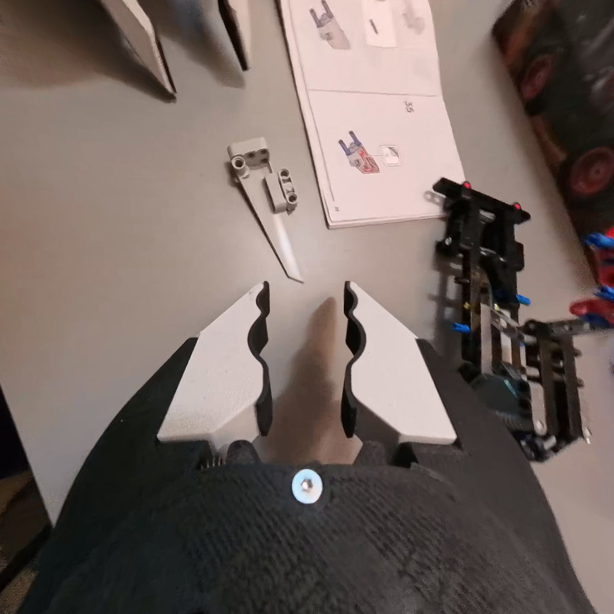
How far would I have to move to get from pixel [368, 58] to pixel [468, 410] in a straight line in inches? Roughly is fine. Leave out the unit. 10
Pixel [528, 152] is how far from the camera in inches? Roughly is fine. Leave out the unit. 9
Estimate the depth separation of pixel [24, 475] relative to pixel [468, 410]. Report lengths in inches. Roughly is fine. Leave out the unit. 23
